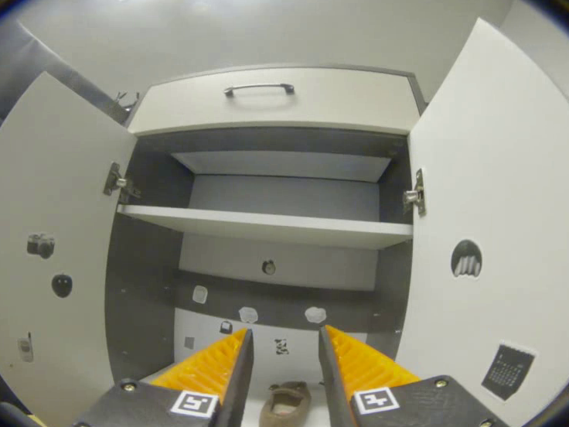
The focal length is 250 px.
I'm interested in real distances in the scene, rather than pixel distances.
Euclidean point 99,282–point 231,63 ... 134 cm
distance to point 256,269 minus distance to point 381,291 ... 12 cm
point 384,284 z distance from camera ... 43 cm
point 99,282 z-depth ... 32 cm
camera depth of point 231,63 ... 112 cm
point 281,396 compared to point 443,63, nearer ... point 281,396
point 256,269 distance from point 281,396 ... 34 cm
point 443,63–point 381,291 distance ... 162 cm
